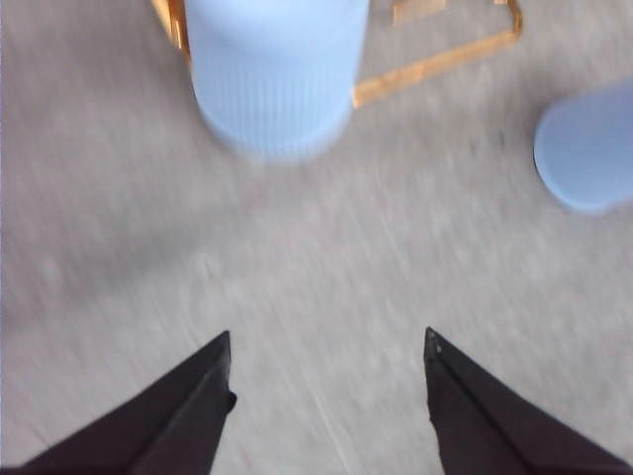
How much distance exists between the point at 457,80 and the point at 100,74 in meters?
0.23

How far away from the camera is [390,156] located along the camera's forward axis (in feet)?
0.98

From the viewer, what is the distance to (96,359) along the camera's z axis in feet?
0.80

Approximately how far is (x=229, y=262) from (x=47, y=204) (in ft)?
0.34

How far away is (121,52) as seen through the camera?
0.869ft

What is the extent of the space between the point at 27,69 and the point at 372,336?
0.25m

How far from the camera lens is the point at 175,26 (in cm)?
26.4

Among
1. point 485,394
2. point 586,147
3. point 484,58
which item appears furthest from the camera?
point 484,58

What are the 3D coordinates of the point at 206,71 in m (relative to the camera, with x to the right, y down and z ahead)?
(-0.052, -0.069, 0.189)

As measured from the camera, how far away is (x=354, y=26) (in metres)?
0.18

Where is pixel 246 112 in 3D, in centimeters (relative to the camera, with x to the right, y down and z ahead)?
(-3.7, -5.6, 20.2)

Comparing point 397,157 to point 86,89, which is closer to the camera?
point 86,89

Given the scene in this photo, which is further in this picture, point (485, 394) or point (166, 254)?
point (166, 254)

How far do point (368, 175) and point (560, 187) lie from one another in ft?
0.46

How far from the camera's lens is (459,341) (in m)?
0.30

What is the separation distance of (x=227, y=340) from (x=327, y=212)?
0.18 metres

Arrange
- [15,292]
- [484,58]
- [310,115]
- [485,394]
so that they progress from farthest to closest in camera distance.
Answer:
[484,58] > [15,292] > [310,115] > [485,394]

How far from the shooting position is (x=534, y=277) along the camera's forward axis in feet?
1.03

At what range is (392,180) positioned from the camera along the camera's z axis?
29.7 centimetres

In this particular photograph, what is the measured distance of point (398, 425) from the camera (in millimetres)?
280

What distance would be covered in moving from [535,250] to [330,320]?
6.11 inches

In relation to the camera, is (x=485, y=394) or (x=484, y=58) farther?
(x=484, y=58)

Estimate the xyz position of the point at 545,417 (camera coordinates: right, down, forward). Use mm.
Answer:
(40, 33, 83)
